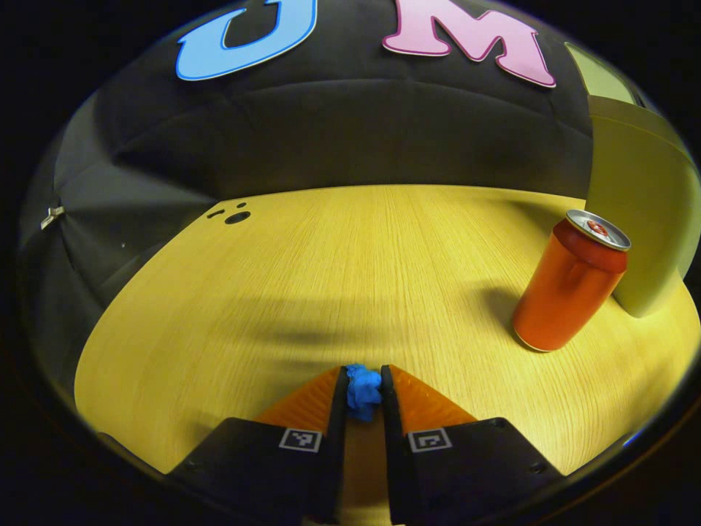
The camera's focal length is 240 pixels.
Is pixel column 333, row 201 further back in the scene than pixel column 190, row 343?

Yes

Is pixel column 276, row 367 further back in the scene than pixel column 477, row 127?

No

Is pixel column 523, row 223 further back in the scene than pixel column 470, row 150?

No

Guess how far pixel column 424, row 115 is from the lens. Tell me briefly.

319 millimetres or so.

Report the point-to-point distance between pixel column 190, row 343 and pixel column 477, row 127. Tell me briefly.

About 555 millimetres apart.

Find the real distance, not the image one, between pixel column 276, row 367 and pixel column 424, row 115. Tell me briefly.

approx 457 millimetres

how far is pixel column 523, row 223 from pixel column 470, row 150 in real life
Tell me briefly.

Estimated: 193 millimetres.

